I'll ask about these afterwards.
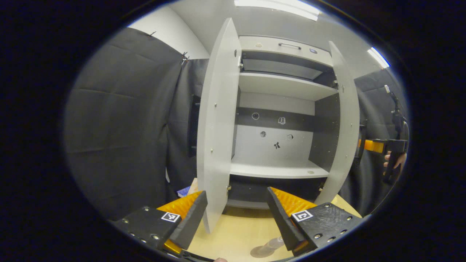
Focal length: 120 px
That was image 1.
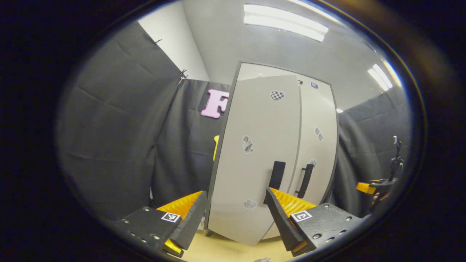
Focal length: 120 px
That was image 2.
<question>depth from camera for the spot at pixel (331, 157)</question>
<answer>0.384 metres</answer>
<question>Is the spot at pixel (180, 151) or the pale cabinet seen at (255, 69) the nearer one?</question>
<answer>the pale cabinet seen at (255, 69)</answer>
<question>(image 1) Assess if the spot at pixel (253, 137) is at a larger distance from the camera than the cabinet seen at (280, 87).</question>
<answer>yes</answer>
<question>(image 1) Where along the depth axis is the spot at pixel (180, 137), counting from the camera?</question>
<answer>0.985 metres</answer>
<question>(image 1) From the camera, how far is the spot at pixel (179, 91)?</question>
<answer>1.019 metres</answer>
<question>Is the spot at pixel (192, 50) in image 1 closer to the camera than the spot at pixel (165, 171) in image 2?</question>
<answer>no</answer>
